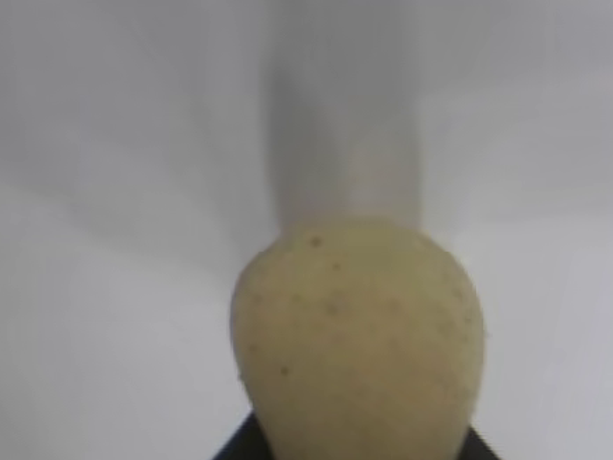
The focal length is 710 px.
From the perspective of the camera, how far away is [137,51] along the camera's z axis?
13.8cm

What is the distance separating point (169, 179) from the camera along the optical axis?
0.146 metres

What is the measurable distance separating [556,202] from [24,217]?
109 millimetres

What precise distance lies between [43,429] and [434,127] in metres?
0.119

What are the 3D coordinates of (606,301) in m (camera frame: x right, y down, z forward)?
(0.058, 0.014, 0.134)

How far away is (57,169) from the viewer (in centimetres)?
15.1

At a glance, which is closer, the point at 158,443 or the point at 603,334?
the point at 603,334

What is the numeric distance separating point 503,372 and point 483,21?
6.9 centimetres

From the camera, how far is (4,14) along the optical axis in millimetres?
141

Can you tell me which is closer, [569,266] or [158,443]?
[569,266]

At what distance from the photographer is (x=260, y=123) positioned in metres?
0.137

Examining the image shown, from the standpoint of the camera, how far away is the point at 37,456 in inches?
7.12

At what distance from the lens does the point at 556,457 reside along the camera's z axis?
148 mm

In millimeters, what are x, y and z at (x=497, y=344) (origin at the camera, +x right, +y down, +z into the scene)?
(38, 23, 142)

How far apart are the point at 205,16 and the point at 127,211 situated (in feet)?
0.144

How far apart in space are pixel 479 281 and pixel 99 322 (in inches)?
3.30

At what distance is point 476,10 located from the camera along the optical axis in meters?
0.121

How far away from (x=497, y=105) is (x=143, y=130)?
6.8 centimetres

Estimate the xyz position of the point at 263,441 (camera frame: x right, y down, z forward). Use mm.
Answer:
(-6, 27, 94)

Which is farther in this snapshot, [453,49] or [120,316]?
[120,316]

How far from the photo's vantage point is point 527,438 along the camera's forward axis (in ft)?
0.485
